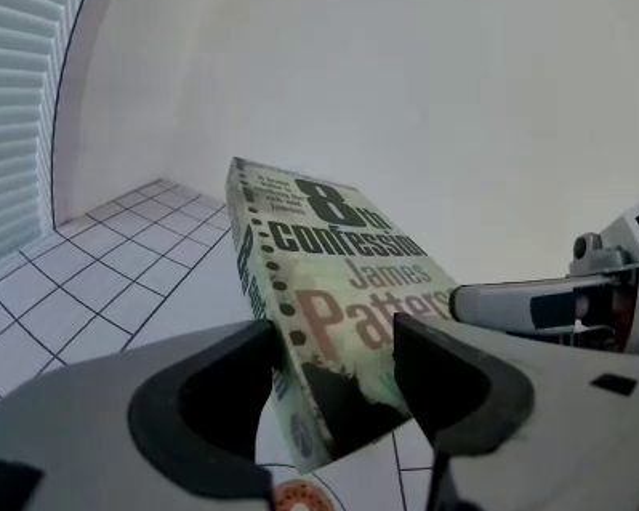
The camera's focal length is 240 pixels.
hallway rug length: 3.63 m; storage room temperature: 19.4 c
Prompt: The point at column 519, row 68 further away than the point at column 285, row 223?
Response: yes

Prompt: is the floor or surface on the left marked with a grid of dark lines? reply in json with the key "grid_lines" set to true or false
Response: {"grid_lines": true}

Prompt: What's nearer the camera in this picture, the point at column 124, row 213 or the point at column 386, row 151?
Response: point at column 124, row 213

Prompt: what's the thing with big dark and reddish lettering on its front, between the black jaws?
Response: a paperback book

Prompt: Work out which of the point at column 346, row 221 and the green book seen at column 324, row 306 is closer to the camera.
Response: green book seen at column 324, row 306

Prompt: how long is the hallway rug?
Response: 3.63 m

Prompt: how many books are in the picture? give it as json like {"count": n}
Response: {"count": 1}

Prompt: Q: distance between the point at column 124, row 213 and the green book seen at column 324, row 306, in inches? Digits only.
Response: 17

